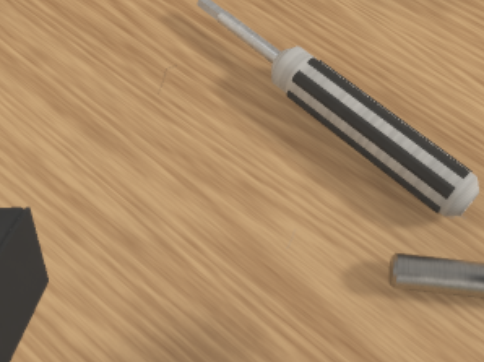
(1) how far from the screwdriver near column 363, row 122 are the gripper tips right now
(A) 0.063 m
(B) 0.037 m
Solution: A
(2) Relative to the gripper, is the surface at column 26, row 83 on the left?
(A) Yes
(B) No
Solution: A
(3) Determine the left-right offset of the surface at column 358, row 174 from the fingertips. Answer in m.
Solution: 0.013 m to the right
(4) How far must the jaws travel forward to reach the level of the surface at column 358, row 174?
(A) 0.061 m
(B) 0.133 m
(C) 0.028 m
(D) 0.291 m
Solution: A
